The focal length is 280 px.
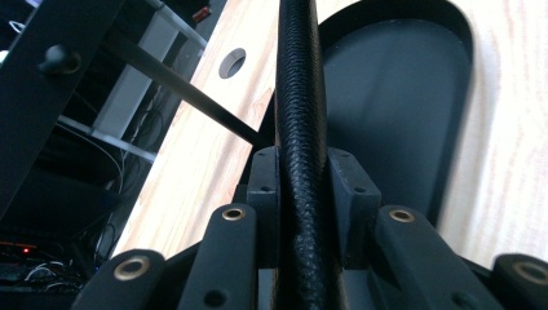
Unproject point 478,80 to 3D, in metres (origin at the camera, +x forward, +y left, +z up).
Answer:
(0.197, -0.145, 0.053)

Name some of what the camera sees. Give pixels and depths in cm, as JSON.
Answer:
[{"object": "textured black bar", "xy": [300, 110], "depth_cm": 11.0}]

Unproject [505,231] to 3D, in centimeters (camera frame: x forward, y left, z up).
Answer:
(15.8, -13.2, -4.4)

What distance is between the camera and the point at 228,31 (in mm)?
431

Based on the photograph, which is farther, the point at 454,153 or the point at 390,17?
the point at 390,17

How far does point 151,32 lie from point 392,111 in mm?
1476

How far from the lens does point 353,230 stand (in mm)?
77

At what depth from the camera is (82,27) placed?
0.130 m

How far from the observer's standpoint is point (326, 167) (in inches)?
3.83

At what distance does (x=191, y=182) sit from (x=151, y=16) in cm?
138.9

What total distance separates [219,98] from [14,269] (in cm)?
159.0

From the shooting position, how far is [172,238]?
319mm

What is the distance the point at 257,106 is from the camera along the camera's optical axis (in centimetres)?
32.3

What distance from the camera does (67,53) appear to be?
0.126 metres

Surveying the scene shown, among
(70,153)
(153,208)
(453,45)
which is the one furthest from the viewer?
(70,153)

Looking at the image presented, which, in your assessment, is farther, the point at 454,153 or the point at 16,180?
the point at 454,153

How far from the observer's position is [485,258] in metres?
0.159

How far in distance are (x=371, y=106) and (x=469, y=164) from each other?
8.6cm
